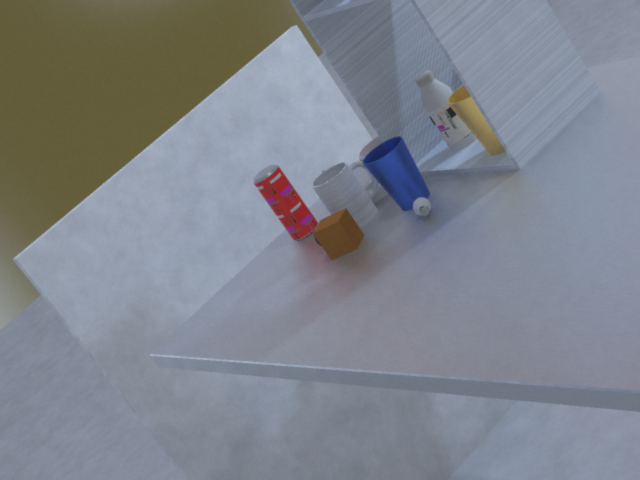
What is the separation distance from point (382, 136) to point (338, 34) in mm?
186

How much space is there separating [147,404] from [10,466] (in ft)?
7.639

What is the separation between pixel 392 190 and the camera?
2.163 metres

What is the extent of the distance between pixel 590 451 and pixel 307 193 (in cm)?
77.3

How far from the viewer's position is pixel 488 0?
201.1cm

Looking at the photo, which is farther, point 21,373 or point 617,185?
point 21,373

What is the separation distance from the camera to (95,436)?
4.496m

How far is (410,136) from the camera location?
2.319 meters

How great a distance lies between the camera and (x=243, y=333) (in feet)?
7.050

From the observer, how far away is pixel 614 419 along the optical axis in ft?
9.091

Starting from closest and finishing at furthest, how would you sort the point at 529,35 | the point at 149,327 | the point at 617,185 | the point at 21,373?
1. the point at 617,185
2. the point at 529,35
3. the point at 149,327
4. the point at 21,373

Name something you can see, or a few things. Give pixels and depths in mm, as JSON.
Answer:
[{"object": "can", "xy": [285, 202], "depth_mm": 2344}, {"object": "mug", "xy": [346, 192], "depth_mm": 2223}]

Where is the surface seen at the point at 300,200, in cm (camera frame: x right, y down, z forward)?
(-3.4, -6.9, 236.2)

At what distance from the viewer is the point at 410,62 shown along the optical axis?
7.607 ft

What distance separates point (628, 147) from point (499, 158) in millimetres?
278

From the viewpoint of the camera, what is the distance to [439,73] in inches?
92.39

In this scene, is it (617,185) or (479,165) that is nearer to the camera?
(617,185)

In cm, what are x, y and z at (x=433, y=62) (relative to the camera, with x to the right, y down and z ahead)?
(19.5, -30.6, 234.1)
